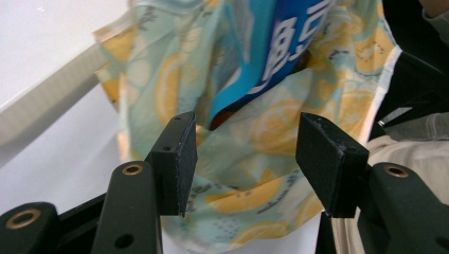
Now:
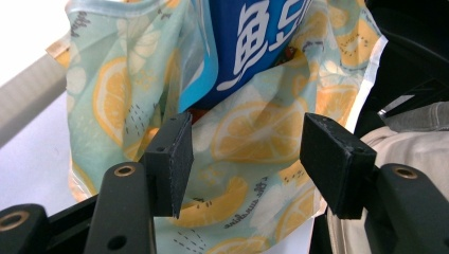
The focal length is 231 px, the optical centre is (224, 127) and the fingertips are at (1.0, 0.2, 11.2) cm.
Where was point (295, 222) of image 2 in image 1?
[313, 211]
